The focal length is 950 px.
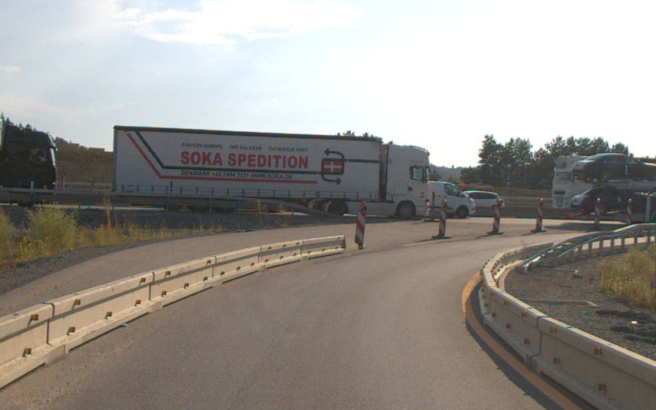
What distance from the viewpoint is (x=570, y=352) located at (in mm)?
8665

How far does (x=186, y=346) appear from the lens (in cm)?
992

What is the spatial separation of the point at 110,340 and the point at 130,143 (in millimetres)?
37428

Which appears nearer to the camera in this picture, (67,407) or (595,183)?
(67,407)

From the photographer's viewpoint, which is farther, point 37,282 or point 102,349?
point 37,282

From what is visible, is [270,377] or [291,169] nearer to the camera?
[270,377]

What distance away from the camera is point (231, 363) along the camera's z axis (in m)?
9.03

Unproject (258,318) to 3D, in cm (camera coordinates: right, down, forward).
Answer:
(-93, 144, 1270)

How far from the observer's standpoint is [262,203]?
4568 cm

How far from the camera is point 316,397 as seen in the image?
7.57 m

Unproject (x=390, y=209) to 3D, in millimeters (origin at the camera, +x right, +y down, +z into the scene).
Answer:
(3306, 247, 50136)

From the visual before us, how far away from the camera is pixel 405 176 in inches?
1981

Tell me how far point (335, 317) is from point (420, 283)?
7224 millimetres

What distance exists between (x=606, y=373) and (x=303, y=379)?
100 inches

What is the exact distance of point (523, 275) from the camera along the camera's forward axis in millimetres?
23282

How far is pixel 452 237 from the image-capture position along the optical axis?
125 feet

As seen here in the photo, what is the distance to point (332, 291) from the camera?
55.6 ft

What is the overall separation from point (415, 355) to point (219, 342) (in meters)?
2.14

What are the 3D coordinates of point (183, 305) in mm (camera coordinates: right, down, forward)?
(-2083, 1380, 13617)

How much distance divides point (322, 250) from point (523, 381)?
17985 millimetres

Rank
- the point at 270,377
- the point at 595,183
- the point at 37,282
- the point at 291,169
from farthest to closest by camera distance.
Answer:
1. the point at 595,183
2. the point at 291,169
3. the point at 37,282
4. the point at 270,377

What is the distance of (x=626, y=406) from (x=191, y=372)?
3744 mm

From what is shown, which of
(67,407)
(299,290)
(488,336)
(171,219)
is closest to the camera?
(67,407)
